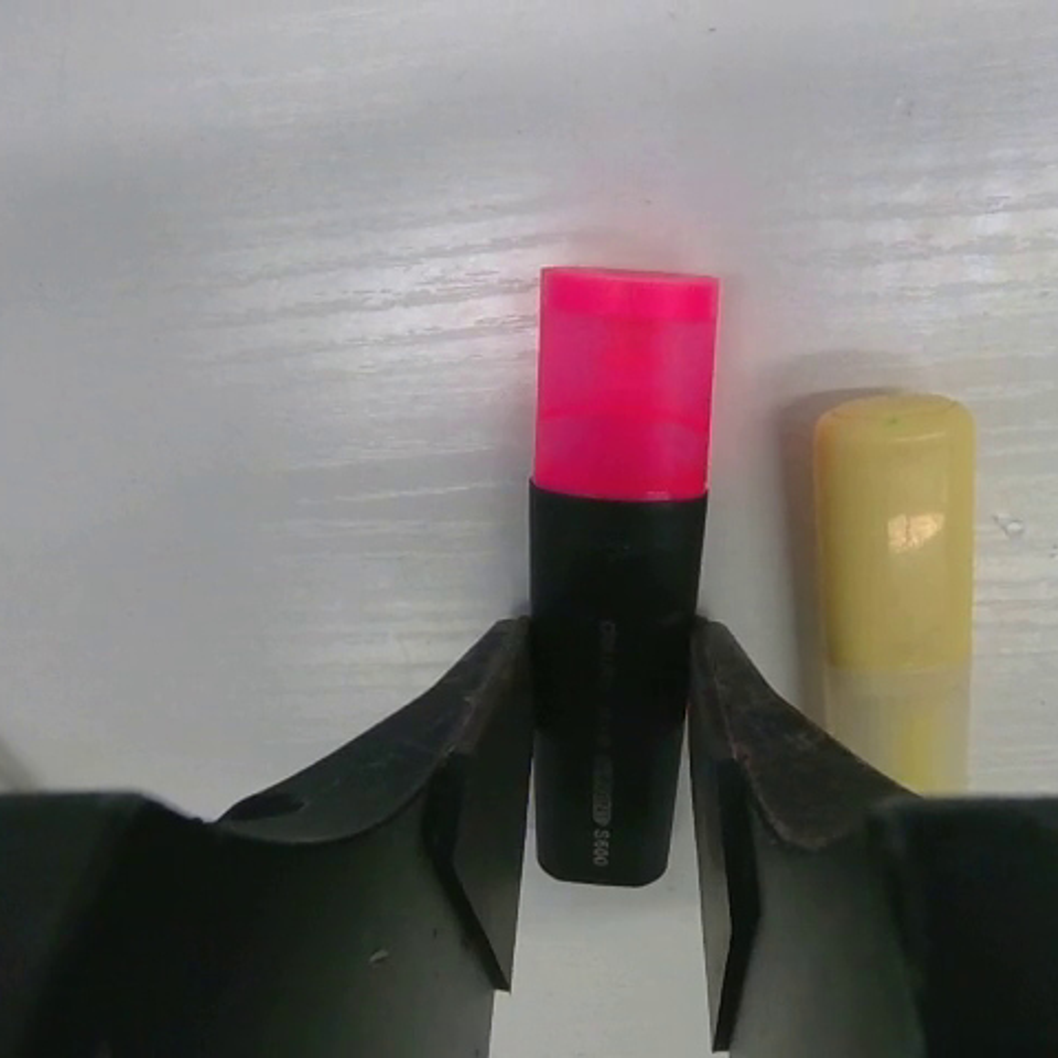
The black pen appears at a camera distance of 128 mm.
To grasp the pink cap, the gripper must open about 25 mm.
Measured in 3D, the distance from the black pen seen at x=616, y=552 to the pink cap seen at x=627, y=380 is 25 mm.
